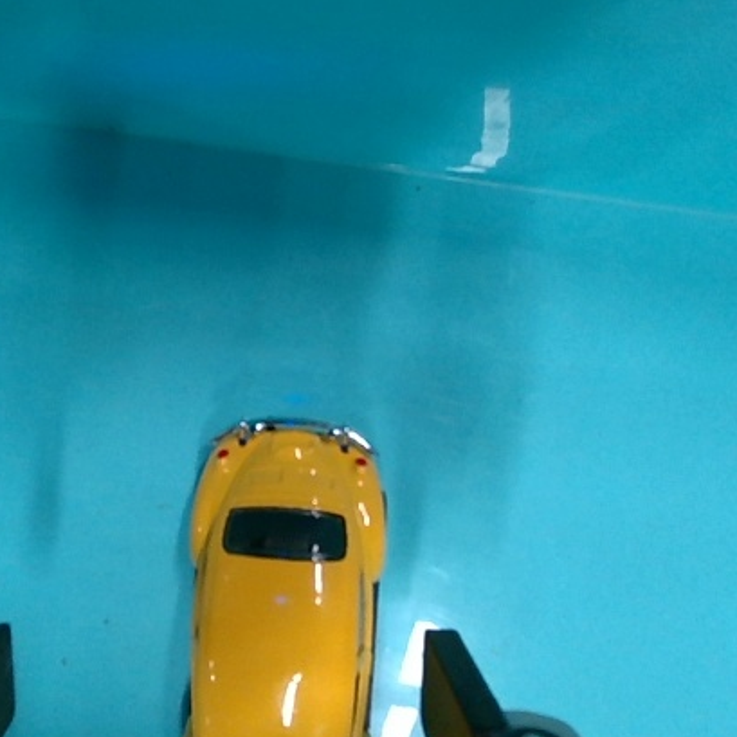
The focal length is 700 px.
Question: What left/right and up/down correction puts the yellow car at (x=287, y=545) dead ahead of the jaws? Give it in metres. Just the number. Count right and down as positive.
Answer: (0.015, -0.027)

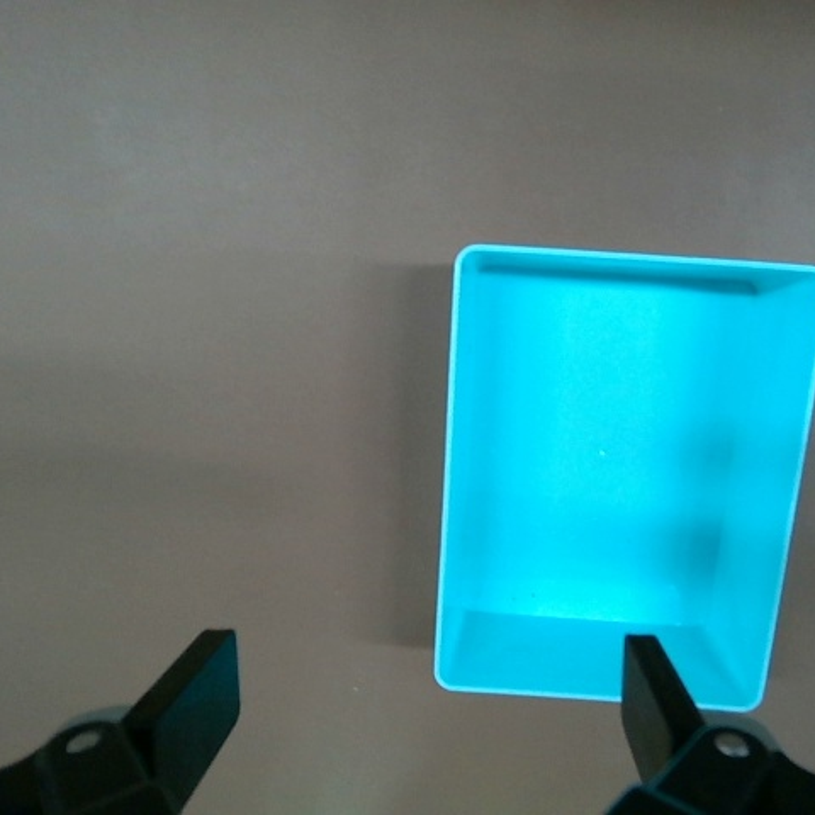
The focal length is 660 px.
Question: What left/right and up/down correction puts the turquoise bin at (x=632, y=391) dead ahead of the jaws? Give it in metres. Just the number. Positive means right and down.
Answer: (0.139, -0.032)

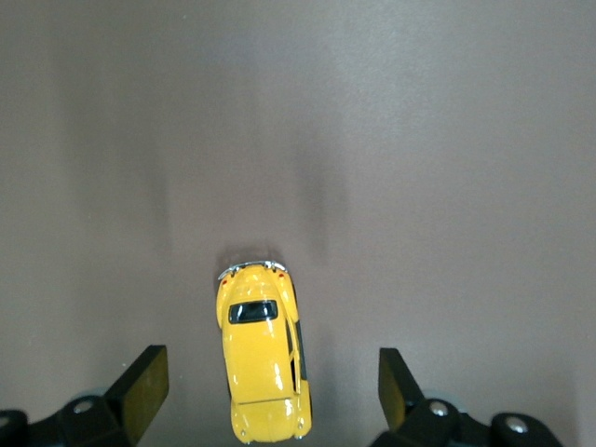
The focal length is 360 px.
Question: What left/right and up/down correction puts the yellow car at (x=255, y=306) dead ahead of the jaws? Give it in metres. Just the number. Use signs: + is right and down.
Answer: (-0.013, -0.012)

